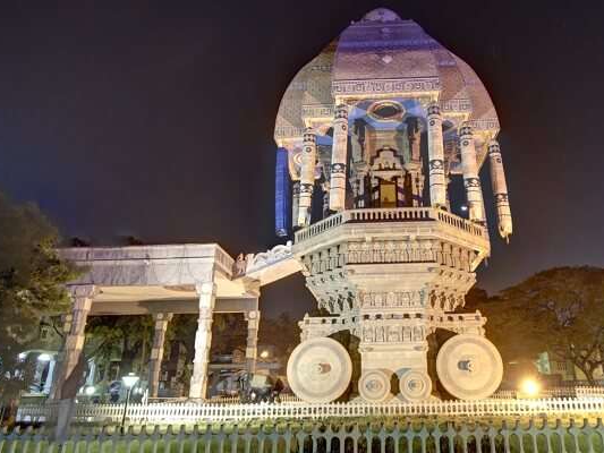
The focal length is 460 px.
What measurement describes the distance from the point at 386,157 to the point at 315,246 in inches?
317

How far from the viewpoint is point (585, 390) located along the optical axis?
24071 mm

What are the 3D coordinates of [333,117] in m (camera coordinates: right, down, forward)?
(1.68, -5.80, 24.36)

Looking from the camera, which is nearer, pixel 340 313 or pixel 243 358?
pixel 340 313

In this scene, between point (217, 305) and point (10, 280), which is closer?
point (10, 280)

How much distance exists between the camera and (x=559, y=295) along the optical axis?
36.2 meters

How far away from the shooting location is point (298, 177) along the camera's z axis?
2930 centimetres

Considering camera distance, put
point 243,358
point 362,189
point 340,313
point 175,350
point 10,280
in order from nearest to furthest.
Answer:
point 10,280
point 340,313
point 362,189
point 175,350
point 243,358

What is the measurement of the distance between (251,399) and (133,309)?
43.0ft

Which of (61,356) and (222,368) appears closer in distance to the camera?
(61,356)

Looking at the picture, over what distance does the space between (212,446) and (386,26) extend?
22.3 metres

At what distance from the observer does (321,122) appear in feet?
82.2

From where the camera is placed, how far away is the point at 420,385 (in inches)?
746

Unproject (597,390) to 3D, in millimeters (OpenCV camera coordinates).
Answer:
(15139, 8380, 23864)

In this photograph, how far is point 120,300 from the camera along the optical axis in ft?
102

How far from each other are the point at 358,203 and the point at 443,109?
6797 mm

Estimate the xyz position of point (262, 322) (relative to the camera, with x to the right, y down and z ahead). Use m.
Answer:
(-5.91, 14.25, 68.26)

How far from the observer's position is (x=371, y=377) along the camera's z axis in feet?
63.1

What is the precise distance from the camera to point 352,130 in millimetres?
26999

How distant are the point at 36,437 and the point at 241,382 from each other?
2939cm

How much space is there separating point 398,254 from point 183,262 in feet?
37.2

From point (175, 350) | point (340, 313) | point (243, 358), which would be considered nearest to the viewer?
point (340, 313)

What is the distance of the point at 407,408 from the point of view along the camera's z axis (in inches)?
700
